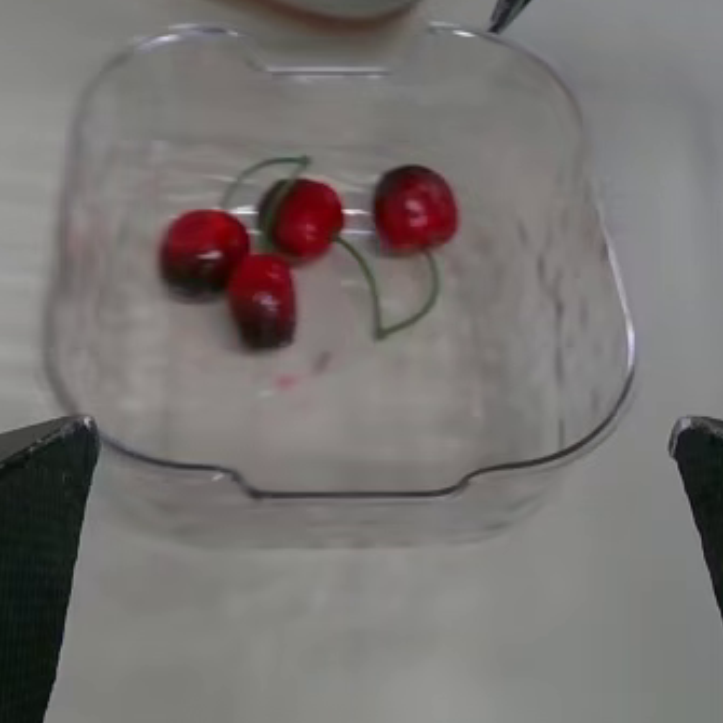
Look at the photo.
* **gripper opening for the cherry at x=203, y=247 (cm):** 2.9
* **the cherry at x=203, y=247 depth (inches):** 11.2
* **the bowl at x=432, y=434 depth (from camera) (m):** 0.282
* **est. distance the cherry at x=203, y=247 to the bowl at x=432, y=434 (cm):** 9.8
